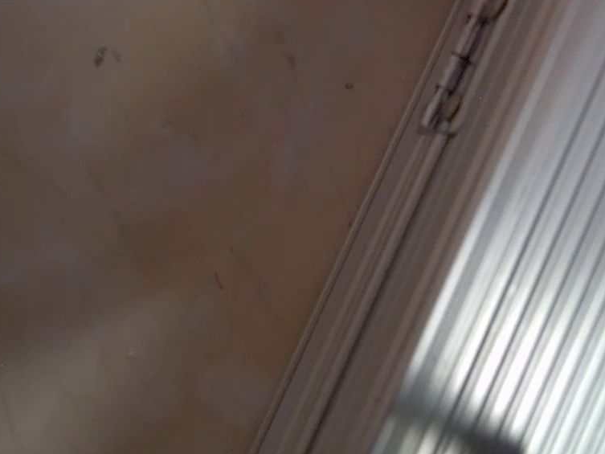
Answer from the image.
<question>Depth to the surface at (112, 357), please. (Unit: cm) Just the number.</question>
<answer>14.1</answer>
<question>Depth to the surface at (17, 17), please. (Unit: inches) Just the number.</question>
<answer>5.0</answer>
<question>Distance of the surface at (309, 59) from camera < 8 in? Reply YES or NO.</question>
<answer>YES</answer>
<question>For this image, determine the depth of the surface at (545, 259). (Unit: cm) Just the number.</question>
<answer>8.4</answer>
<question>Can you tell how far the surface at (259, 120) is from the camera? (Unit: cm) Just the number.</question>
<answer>13.7</answer>
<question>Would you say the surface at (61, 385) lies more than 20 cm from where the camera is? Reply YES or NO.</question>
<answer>NO</answer>
